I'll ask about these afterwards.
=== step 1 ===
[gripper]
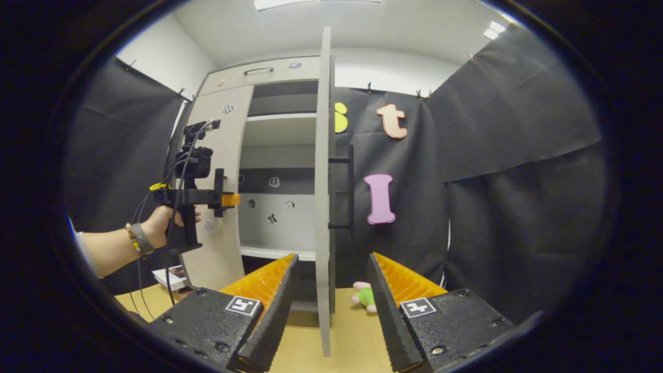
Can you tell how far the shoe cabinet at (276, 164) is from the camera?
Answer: 78.6 cm from the camera.
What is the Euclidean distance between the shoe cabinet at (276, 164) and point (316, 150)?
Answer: They're about 61.7 cm apart.
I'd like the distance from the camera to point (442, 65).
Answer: 131.0 cm.
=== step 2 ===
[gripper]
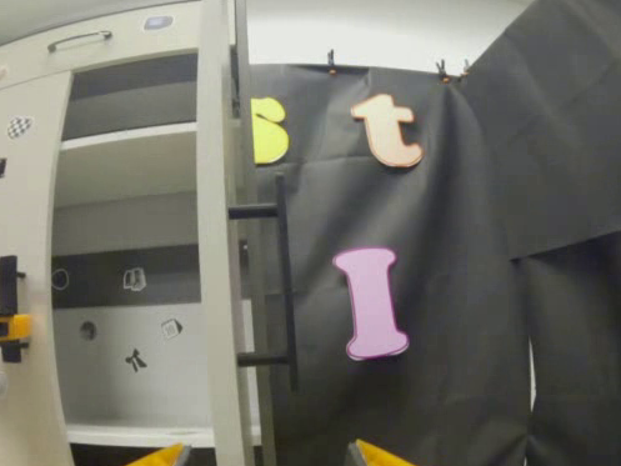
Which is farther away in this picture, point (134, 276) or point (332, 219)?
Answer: Farther: point (332, 219)
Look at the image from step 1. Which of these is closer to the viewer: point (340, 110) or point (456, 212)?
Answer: Point (456, 212) is closer.
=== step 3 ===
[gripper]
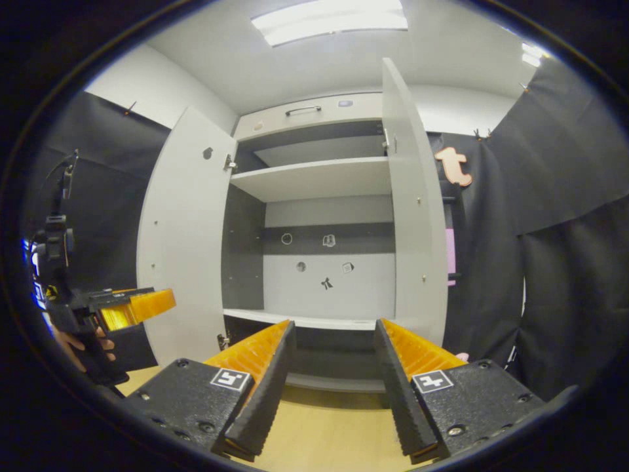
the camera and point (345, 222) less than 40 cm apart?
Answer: nope
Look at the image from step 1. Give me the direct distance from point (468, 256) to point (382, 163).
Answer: It comes to 80.6 cm.
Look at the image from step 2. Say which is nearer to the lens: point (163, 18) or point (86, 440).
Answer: It's point (86, 440).
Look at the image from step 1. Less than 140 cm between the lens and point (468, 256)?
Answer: yep
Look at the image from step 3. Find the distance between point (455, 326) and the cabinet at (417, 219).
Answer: About 91.8 cm.
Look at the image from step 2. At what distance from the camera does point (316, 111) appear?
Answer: The camera is 113.5 cm from point (316, 111).
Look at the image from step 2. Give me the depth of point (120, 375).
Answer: The camera is 69.0 cm from point (120, 375).
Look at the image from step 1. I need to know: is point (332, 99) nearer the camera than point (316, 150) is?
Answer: nope
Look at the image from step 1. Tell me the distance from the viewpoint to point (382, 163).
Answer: It's 101.7 cm away.
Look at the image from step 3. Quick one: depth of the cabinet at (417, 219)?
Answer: That's 23.2 cm.
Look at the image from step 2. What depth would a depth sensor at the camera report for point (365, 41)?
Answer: It's 128.4 cm away.
